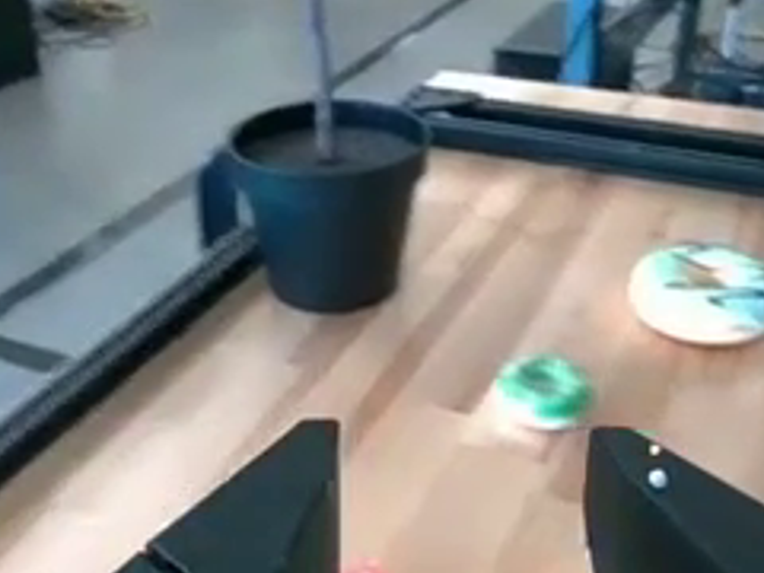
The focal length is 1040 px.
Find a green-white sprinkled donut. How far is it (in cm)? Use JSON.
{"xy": [542, 386], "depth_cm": 54.0}
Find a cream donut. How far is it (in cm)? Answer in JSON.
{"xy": [705, 288], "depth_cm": 59.8}
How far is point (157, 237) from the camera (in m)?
2.72
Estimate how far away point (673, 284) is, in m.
0.60
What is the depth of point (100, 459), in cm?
52.2
